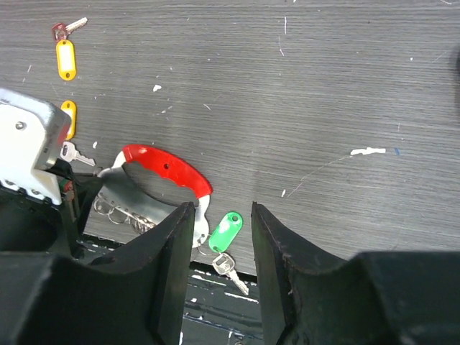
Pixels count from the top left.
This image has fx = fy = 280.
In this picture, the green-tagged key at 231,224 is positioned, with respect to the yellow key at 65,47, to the right.
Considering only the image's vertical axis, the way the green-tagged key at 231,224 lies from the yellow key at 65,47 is down.
